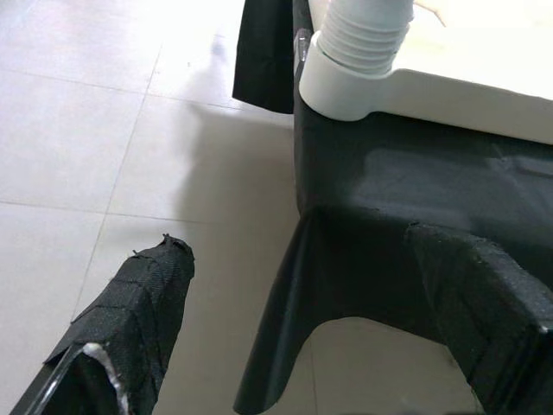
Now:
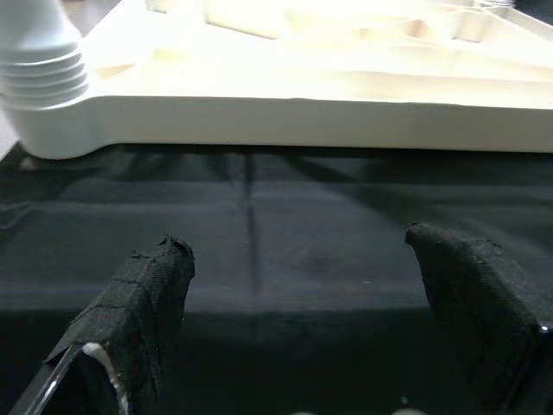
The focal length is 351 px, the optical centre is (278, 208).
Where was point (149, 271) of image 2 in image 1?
on the gripper
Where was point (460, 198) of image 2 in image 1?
out of view
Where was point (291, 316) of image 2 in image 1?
out of view
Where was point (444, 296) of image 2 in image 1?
on the gripper
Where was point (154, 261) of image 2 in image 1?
on the gripper
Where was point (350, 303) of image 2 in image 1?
out of view
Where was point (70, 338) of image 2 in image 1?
on the gripper
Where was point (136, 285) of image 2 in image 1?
on the gripper
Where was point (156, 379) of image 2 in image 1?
on the gripper
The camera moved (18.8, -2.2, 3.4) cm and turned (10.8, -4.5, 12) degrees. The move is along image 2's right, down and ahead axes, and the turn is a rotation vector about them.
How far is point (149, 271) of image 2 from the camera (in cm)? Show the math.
In image 1: it moves with the camera, so can't triangulate
Depth by eye ≈ 7.6 cm
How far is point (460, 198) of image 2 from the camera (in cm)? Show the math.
In image 1: out of view, so can't triangulate
Depth by eye ≈ 21.7 cm
